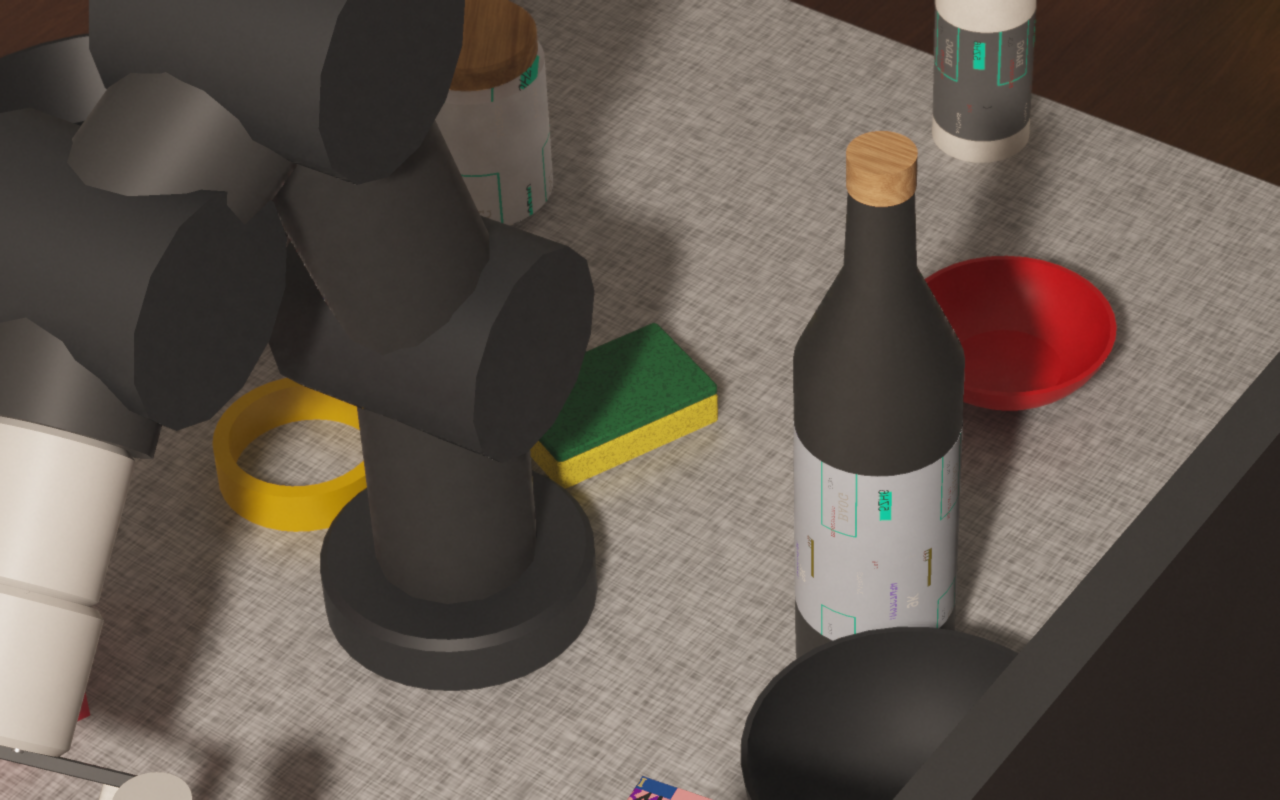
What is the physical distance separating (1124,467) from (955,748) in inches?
26.05

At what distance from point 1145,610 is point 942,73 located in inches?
31.20

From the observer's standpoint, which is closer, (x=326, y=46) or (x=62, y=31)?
(x=326, y=46)

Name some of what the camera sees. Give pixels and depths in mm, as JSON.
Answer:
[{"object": "bottle", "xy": [877, 423], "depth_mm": 1437}]

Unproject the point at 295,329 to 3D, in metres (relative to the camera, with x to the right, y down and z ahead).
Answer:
(-0.154, -0.032, 1.481)

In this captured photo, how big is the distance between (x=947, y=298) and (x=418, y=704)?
37.7 cm

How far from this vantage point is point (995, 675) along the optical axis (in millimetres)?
1509

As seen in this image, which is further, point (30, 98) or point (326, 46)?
point (30, 98)

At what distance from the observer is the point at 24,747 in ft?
4.224

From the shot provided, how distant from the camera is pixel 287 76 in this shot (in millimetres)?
1252

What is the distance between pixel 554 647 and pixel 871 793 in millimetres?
173

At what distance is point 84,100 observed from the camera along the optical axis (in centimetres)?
191.7

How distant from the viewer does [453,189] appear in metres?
1.403

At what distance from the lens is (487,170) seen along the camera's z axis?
5.907 ft

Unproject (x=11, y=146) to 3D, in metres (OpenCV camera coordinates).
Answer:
(-0.250, -0.101, 1.315)

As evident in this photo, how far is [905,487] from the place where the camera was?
1.464 meters

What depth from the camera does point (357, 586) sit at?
5.191ft

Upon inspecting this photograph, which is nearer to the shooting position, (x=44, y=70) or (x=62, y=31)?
(x=44, y=70)
